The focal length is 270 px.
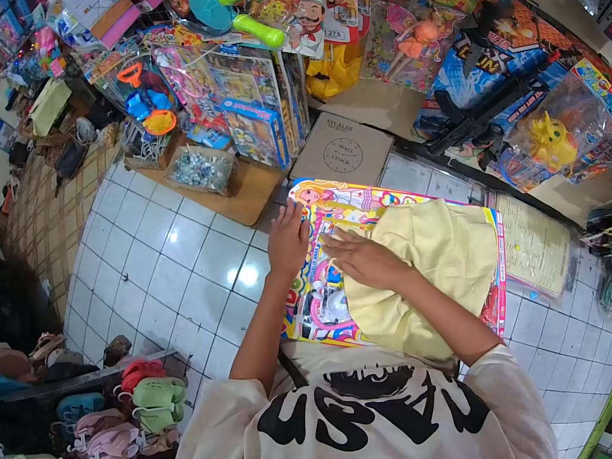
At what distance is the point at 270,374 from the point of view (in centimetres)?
37.2

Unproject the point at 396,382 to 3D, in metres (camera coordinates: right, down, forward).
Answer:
(0.105, 0.183, 0.271)

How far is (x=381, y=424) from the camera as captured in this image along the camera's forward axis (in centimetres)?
19.9

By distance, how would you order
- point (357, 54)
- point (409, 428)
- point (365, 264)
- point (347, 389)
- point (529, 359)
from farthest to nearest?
point (529, 359), point (357, 54), point (365, 264), point (347, 389), point (409, 428)

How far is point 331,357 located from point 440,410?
0.23 metres

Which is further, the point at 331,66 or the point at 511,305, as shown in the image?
the point at 511,305

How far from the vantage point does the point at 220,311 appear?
3.301ft

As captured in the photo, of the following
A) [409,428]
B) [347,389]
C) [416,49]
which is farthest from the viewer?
[416,49]

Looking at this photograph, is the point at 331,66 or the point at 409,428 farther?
the point at 331,66

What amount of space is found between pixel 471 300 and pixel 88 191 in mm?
1883

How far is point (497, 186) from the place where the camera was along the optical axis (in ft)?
3.29

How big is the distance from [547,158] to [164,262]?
1.41 meters

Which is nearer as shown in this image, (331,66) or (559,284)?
(331,66)

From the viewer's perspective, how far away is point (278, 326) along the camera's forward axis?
1.320 feet

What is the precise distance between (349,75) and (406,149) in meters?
0.47

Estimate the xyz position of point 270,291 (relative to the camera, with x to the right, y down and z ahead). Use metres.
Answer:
(-0.057, 0.096, 0.414)

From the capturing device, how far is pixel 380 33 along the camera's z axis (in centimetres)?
45.4

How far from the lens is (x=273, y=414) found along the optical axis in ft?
0.76

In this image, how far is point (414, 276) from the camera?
373 mm

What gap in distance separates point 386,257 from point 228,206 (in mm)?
707

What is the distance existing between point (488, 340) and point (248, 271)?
0.88 m

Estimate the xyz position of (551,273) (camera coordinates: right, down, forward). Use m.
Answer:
(1.092, 0.192, 0.817)

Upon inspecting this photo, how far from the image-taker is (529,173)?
0.64 m
